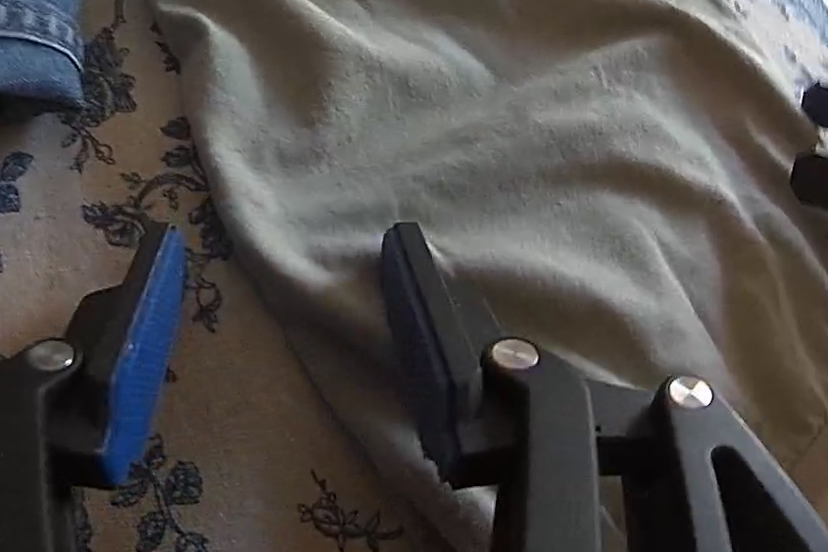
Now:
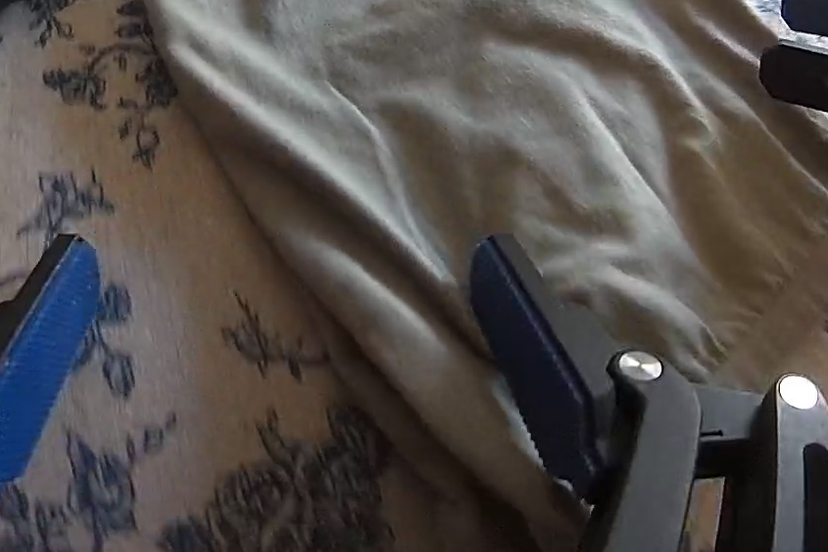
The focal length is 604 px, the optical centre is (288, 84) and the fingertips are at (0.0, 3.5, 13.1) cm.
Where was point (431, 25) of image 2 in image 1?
[507, 158]
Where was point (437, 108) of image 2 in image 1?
[517, 260]
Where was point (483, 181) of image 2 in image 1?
[561, 346]
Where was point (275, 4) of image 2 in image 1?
[340, 135]
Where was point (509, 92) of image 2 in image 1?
[585, 241]
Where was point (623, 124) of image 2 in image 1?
[690, 269]
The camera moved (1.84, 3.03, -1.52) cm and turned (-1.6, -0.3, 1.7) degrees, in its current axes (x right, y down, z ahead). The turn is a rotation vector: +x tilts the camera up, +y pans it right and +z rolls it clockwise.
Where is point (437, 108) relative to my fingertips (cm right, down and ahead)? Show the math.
Same point in image 1: (517, 260)
Lens distortion: too large to triangulate
Depth by eye ≈ 14.3 cm
Right of the camera = (x - centre x) · depth / focal length = (437 - 288) · 14.3 / 604 = 3.5 cm
Down from the camera = (y - centre y) · depth / focal length = (108 - 84) · 14.3 / 604 = 0.6 cm
Offset = (right, down, depth) - fingertips = (3.5, 0.6, 14.3) - (0.0, 3.5, 13.1) = (3.5, -2.9, 1.2) cm
Between the fingers? no
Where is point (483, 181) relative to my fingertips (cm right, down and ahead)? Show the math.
Same point in image 1: (561, 346)
Lens distortion: too large to triangulate
Depth by eye ≈ 12.8 cm
Right of the camera ≈ 4.3 cm
Down from the camera ≈ 2.2 cm
Offset = (right, down, depth) - fingertips = (4.3, 2.2, 12.8) - (0.0, 3.5, 13.1) = (4.3, -1.3, -0.3) cm
Between the fingers? maybe
